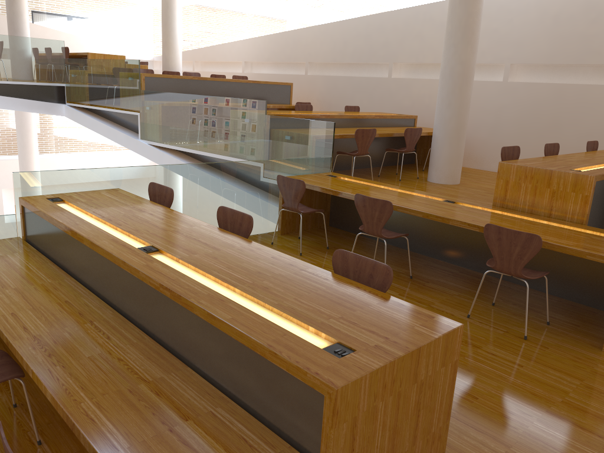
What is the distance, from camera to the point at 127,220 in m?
3.36

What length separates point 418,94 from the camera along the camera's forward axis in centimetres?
911

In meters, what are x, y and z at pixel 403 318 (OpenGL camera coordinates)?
(0.42, -0.38, -2.14)

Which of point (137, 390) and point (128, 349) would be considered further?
point (128, 349)

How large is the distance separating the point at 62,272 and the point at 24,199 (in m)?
0.85

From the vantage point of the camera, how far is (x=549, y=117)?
7.57 metres

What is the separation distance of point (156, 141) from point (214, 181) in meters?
3.56

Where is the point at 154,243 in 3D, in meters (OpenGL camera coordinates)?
(-0.82, -0.10, -2.92)

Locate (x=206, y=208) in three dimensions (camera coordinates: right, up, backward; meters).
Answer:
(-0.90, 0.17, -4.95)

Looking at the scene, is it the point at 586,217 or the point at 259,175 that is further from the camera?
the point at 259,175

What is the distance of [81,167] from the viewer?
48.5ft

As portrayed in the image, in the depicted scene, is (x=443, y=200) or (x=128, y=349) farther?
(x=443, y=200)

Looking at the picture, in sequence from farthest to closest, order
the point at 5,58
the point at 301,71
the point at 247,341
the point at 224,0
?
the point at 224,0, the point at 301,71, the point at 5,58, the point at 247,341

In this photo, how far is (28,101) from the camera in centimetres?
945

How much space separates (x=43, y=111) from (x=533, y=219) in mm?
8870

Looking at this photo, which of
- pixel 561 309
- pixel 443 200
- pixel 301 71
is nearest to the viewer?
pixel 561 309

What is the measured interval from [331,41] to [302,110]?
2.82 metres

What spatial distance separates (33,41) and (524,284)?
9.07 m

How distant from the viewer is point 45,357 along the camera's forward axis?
229 cm

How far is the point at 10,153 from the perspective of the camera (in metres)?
13.7

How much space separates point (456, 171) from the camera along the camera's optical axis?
22.4 ft

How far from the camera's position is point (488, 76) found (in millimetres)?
8377

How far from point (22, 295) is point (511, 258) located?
9.71ft
